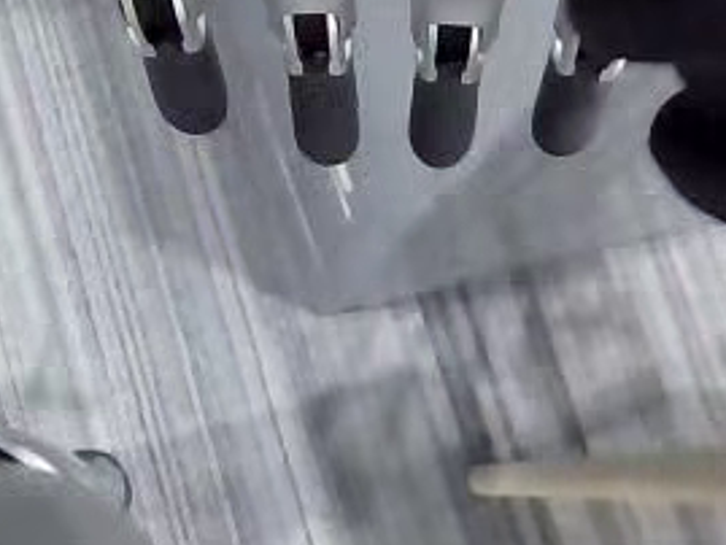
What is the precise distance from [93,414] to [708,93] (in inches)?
22.38

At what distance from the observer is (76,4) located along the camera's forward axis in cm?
64.2

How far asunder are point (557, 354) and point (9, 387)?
1.294 ft

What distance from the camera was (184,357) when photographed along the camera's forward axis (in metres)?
0.595

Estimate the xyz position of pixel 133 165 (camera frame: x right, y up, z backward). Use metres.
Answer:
(-0.164, 0.077, -0.620)

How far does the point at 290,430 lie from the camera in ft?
1.957

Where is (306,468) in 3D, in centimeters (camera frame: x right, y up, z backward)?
(-3.9, -13.9, -59.2)

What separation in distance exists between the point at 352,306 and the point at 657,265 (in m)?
0.275

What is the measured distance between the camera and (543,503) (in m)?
0.622

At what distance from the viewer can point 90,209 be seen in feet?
1.995

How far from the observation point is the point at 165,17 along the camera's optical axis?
15.2cm

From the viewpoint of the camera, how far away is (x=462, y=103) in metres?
0.173

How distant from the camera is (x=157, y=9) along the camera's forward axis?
150mm

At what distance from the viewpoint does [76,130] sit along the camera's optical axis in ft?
2.032

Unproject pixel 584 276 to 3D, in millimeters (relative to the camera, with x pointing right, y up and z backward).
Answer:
(187, -4, -673)
